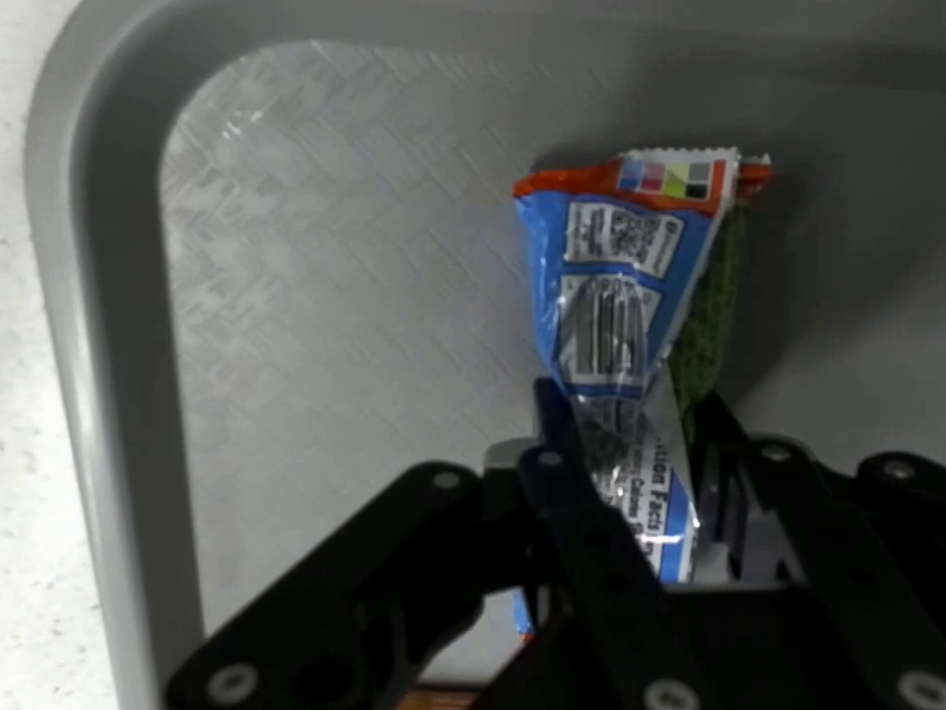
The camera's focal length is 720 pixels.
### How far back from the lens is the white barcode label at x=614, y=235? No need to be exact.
Somewhere near 14 centimetres.

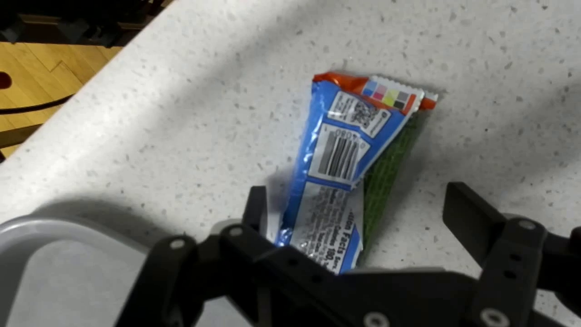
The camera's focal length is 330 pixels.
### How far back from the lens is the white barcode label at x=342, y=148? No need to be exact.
Somewhere near 14 centimetres.

